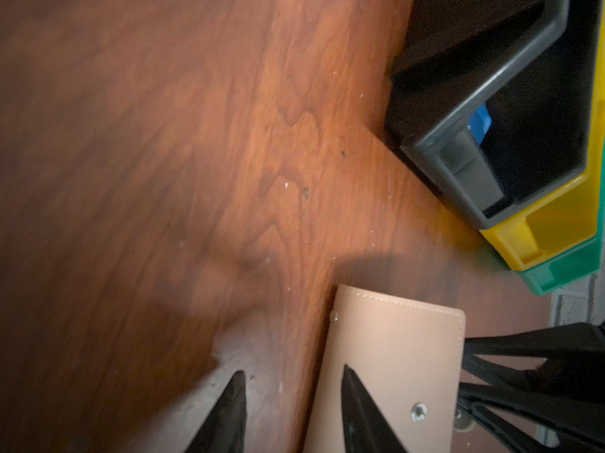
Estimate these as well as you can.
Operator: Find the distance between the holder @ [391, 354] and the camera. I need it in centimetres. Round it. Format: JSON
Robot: {"value_cm": 13}
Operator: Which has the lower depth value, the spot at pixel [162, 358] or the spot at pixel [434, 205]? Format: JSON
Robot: {"value": "spot at pixel [162, 358]"}
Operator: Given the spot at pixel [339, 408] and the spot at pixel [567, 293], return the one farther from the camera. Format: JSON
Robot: {"value": "spot at pixel [567, 293]"}
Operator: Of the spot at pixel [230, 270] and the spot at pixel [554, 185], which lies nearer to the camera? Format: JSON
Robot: {"value": "spot at pixel [230, 270]"}
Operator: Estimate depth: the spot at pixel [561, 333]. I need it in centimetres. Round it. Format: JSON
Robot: {"value_cm": 16}
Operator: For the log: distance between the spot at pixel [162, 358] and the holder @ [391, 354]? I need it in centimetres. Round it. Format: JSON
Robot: {"value_cm": 11}
